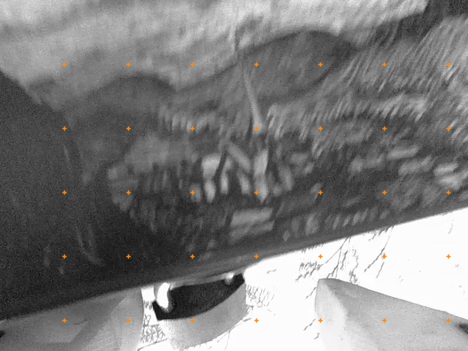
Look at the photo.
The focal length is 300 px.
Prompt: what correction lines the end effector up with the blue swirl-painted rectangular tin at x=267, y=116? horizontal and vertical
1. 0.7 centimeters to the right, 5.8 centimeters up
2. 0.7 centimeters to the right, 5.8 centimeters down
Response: 1.

